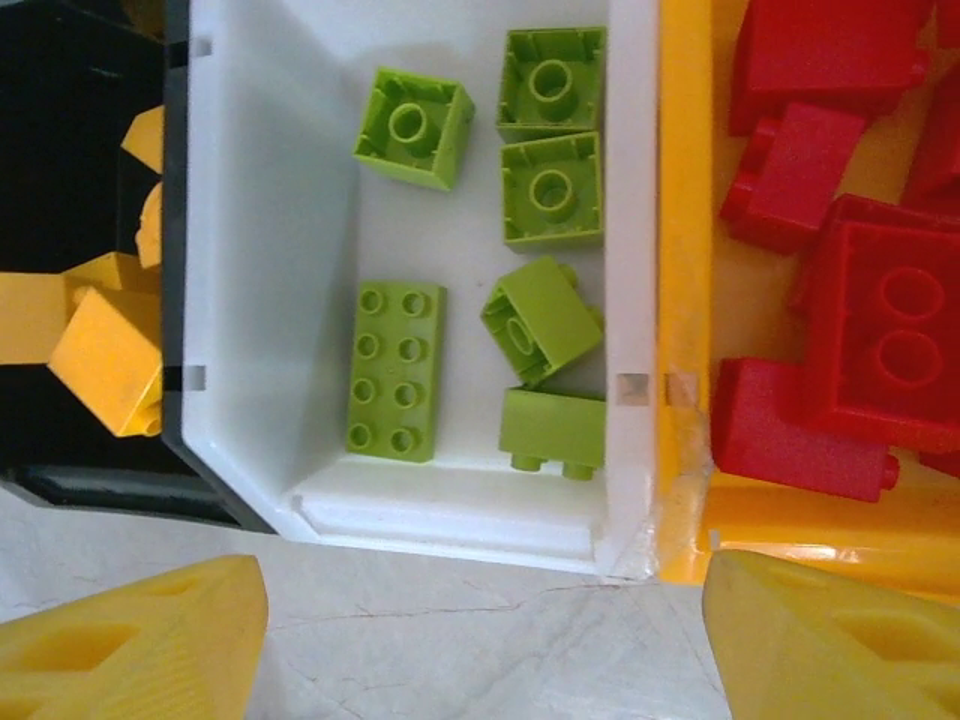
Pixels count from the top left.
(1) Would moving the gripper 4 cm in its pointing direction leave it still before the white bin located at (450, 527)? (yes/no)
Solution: Yes
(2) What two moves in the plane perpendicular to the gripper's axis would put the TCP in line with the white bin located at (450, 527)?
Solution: Left by 0.8 cm / down by 4.9 cm
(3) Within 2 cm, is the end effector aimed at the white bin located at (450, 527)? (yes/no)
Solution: No
